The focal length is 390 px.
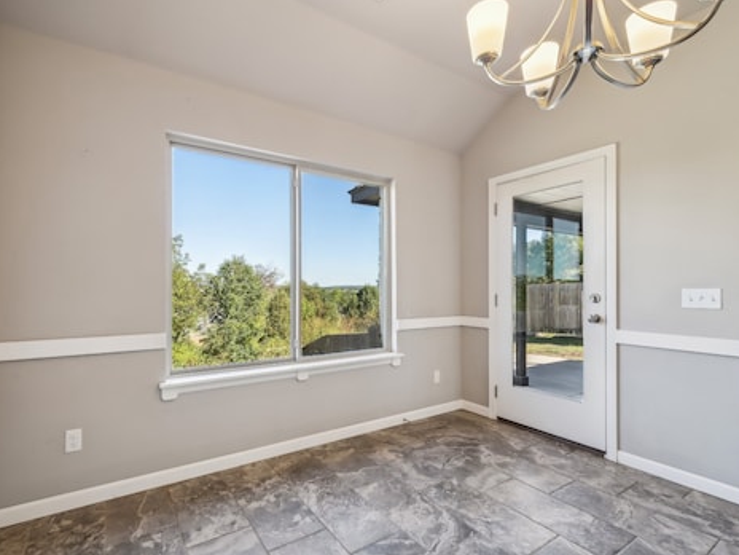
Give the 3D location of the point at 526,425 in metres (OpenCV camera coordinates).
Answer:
(1.29, 1.25, 3.43)

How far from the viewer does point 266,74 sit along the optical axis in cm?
253

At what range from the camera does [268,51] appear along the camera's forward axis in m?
2.42

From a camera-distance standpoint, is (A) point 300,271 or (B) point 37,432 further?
(A) point 300,271

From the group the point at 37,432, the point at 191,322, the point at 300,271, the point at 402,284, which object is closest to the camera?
the point at 37,432

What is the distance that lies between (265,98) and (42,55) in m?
1.27

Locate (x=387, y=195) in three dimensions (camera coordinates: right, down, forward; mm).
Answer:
(129, -730, 3515)

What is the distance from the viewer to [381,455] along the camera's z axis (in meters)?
2.78

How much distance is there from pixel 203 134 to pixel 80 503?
2267 mm

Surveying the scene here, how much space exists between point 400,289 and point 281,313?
1.14 m

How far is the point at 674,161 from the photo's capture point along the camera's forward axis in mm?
2689

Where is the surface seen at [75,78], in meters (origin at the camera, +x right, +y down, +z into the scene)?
(-1.63, -1.09, 1.96)

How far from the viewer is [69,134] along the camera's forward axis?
193 centimetres

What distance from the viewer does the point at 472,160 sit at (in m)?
3.88

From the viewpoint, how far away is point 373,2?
2.38 metres

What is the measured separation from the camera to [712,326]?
8.29 feet

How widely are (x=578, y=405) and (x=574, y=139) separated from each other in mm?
2006

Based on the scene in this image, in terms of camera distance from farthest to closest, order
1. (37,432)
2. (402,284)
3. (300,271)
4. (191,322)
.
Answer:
(402,284), (300,271), (191,322), (37,432)

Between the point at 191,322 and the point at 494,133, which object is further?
the point at 494,133

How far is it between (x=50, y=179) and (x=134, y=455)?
5.29ft

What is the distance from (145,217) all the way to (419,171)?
2391mm

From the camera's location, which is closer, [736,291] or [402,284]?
[736,291]

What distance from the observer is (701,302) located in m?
2.57
